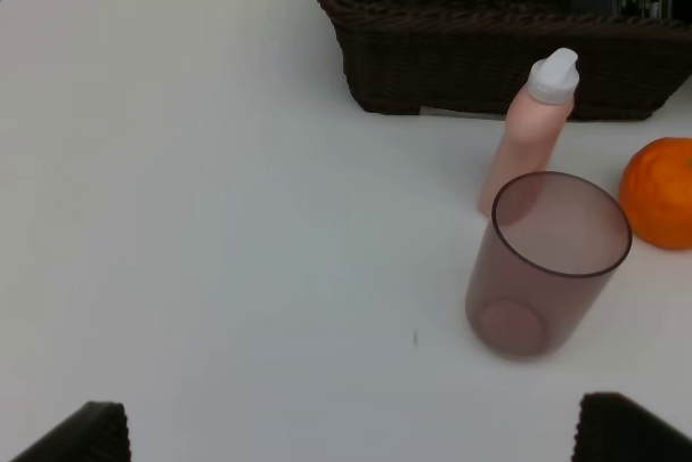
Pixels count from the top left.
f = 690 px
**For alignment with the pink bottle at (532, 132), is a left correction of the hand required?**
no

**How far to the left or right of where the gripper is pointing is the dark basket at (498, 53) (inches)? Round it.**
right by 4

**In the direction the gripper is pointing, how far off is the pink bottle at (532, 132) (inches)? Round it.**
12

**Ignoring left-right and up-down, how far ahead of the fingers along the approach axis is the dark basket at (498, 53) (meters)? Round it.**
0.38

